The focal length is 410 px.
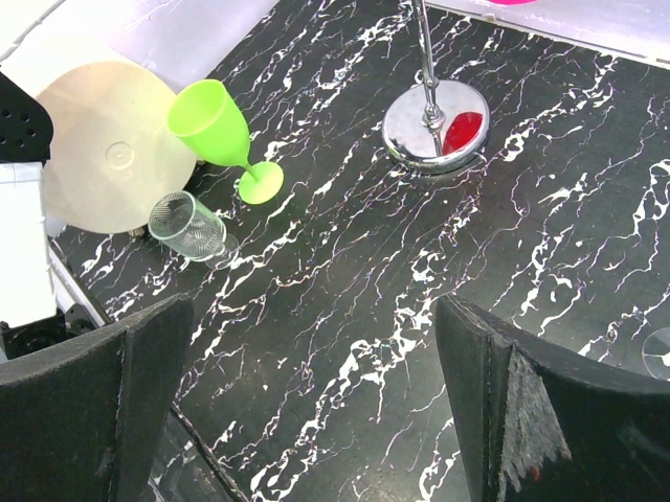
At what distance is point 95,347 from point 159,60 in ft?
2.586

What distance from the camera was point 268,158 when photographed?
639mm

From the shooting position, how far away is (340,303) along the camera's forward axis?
0.502 metres

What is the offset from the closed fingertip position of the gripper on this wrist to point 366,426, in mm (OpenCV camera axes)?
(41, 165, 287)

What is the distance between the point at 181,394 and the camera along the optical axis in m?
0.520

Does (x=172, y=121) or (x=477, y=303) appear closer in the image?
(x=477, y=303)

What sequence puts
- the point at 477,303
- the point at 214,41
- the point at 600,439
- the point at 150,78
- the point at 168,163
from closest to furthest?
the point at 600,439, the point at 477,303, the point at 150,78, the point at 168,163, the point at 214,41

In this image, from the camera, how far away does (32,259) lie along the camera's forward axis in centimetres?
43.7

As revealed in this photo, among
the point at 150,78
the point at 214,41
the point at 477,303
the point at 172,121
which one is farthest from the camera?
the point at 214,41

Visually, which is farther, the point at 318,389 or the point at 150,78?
the point at 150,78

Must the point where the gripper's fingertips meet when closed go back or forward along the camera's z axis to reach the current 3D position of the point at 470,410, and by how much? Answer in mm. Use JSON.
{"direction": "back", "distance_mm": 35}

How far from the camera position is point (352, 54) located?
676 mm

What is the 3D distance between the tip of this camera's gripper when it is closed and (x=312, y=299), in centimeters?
37.0

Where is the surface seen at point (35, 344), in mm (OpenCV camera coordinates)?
(-355, 106, 481)

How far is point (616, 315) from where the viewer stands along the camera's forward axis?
40.5cm

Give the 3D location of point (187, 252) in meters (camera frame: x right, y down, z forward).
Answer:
(-0.186, -0.003, 0.517)

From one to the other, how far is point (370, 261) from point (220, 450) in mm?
283

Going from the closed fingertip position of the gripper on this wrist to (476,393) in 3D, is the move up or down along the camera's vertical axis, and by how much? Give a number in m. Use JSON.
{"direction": "down", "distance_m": 0.020}

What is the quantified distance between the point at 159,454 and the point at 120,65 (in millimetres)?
473

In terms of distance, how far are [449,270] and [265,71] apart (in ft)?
1.634

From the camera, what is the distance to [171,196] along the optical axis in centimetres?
50.9

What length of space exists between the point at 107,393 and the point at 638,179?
0.541m

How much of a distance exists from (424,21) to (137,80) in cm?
35.1

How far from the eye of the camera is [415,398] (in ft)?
1.417

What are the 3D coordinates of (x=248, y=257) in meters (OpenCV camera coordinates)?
(-0.121, 0.004, 0.574)

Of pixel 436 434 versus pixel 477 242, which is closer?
pixel 436 434

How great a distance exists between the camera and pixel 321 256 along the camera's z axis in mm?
537
